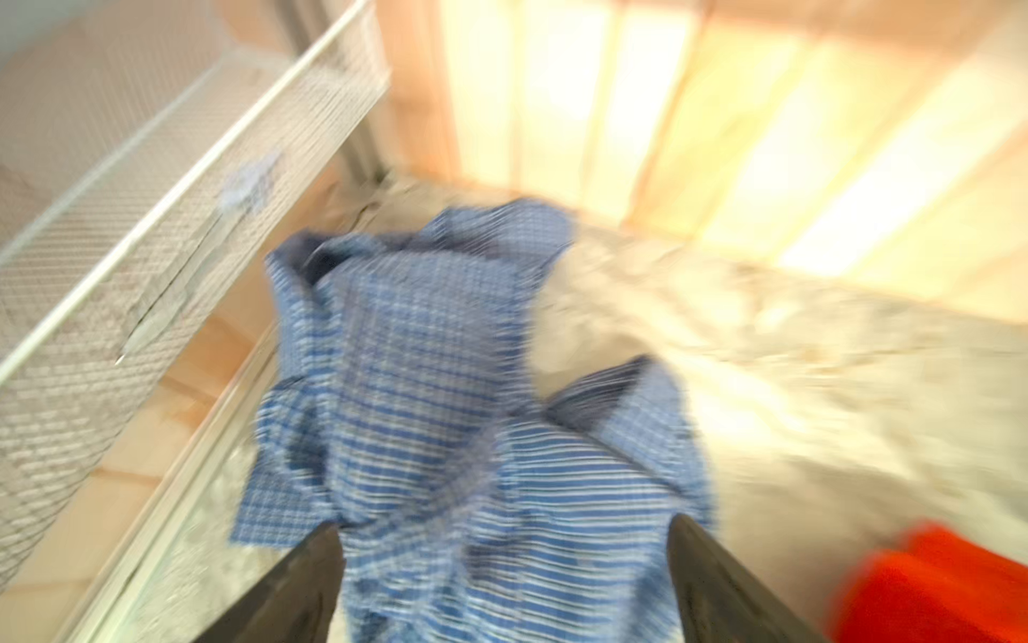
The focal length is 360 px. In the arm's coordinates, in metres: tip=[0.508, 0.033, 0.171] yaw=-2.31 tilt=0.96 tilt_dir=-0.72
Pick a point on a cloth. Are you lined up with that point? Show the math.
Cloth: pixel (501, 503)
Where the gripper would land if it went straight down: (508, 537)
Error right in the picture ~ -0.004 m
Error up in the picture ~ 0.016 m
Picture right, in the arm's axes = (cos(yaw), sin(yaw)) = (cos(-2.31), sin(-2.31)) = (-0.674, -0.739)
Picture up, in the arm's axes = (-sin(yaw), cos(yaw)) = (0.739, -0.674)
Move = error right * picture right + error up * picture up = -0.004 * (-0.674, -0.739) + 0.016 * (0.739, -0.674) = (0.015, -0.008) m
Target = tip + move = (0.508, 0.033) + (0.015, -0.008) = (0.523, 0.025) m
Length of the move = sqrt(0.015**2 + (-0.008)**2) = 0.017 m
Lined up (within 0.02 m)? 0.017 < 0.02, so yes
